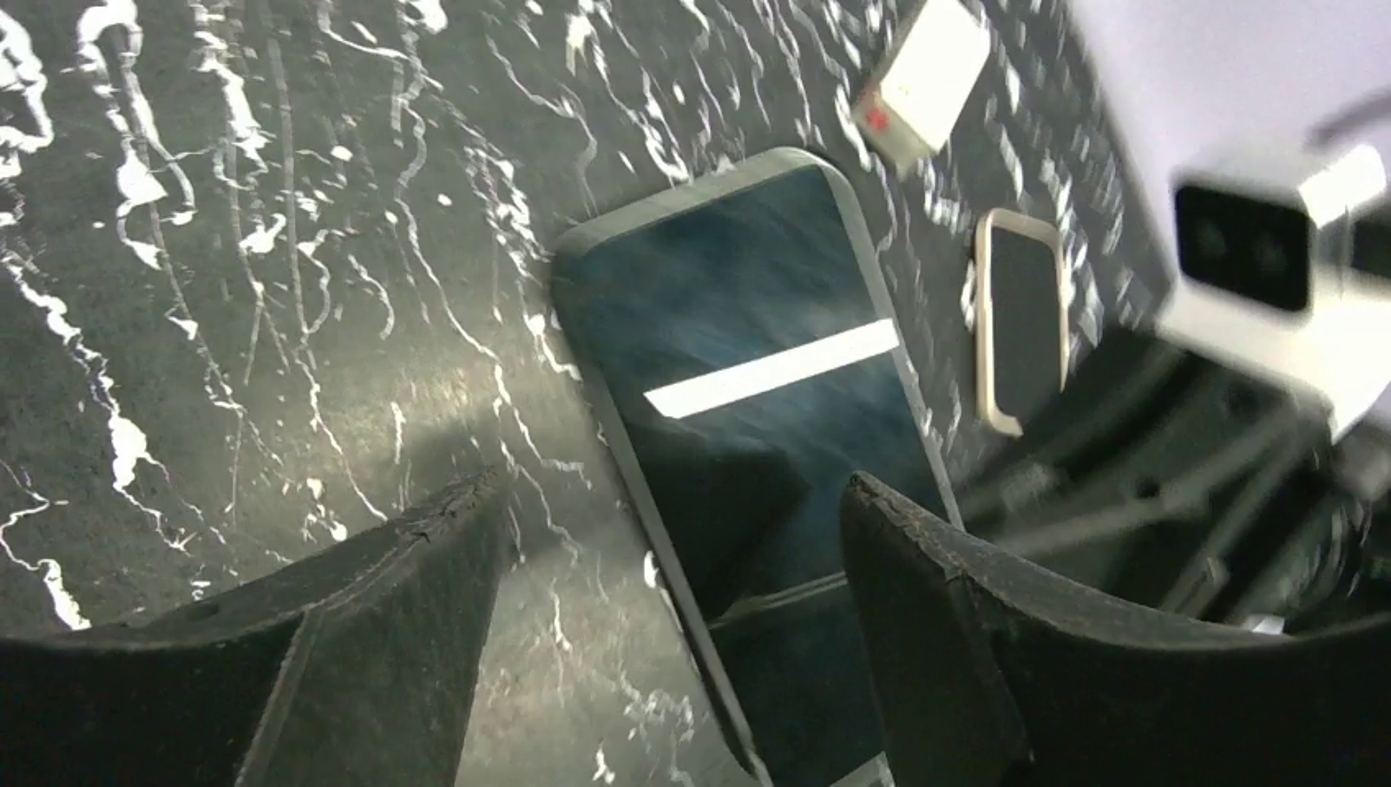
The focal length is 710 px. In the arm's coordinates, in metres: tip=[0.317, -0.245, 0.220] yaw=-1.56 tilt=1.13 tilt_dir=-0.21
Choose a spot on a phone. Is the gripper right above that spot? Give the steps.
Phone: at (1021, 274)
Going straight down, the gripper lands at: (493, 517)
Gap right in the image ≈ 0.354 m
Gap up in the image ≈ 0.174 m
Image right, in the arm's axes = (cos(yaw), sin(yaw)) = (cos(-1.56), sin(-1.56)) = (0.011, -1.000)
Image up, in the arm's axes = (-sin(yaw), cos(yaw)) = (1.000, 0.011)
Move = gap right × image right + gap up × image up = 0.354 × (0.011, -1.000) + 0.174 × (1.000, 0.011) = (0.178, -0.352) m
Target = tip + move = (0.317, -0.245) + (0.178, -0.352) = (0.495, -0.597) m
Length of the move = √(0.178² + (-0.352)²) = 0.394 m
Lined up (within 0.02 m)? 0.394 ≥ 0.02, so no
